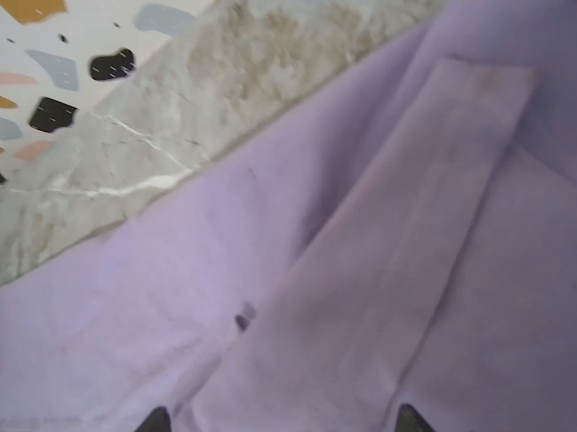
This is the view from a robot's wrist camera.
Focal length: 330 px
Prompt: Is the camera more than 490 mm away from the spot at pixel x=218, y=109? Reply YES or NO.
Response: NO.

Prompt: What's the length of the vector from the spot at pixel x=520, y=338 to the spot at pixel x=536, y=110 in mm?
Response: About 70 mm.

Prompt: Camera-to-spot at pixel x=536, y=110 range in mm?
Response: About 115 mm.

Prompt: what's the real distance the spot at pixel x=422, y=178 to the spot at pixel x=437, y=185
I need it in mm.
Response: About 6 mm.

